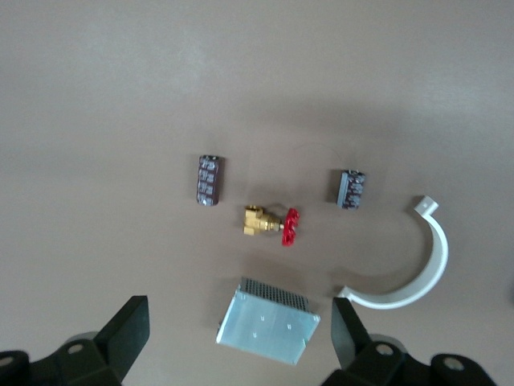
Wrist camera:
Is the ribbed grey metal box at pixel [267, 332] leftwards compared to the claw? Yes or no?

no

What forward advance puts the fingertips level with the ribbed grey metal box at pixel [267, 332]?

Along where the gripper points, the separation between its tips and the ribbed grey metal box at pixel [267, 332] is 0.280 m.

From the camera's perspective on the wrist, up or down to point at the ribbed grey metal box at pixel [267, 332]?

In the camera picture, the jaws need to travel toward the ribbed grey metal box at pixel [267, 332] by going down.

